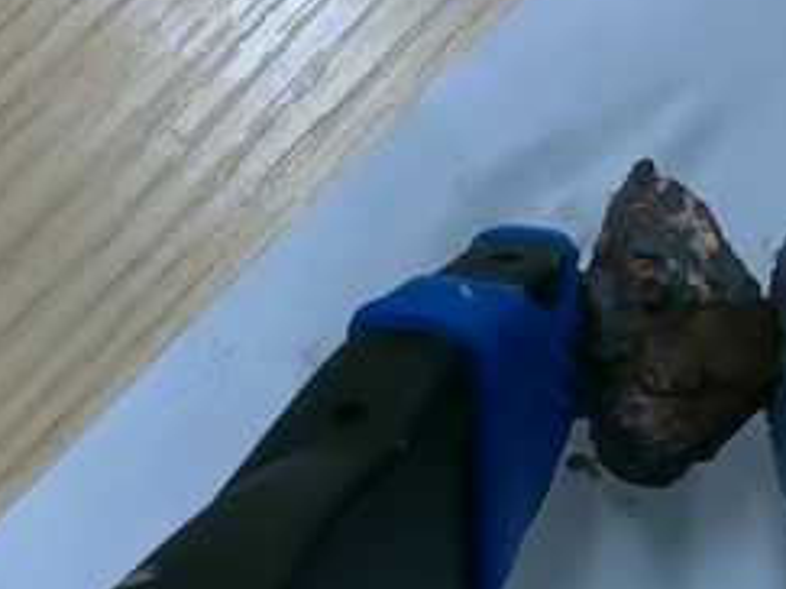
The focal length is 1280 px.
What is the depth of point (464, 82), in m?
0.135
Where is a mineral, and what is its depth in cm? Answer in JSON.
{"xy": [667, 318], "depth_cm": 13.0}
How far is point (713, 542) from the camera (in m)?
0.129
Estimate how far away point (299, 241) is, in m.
0.131
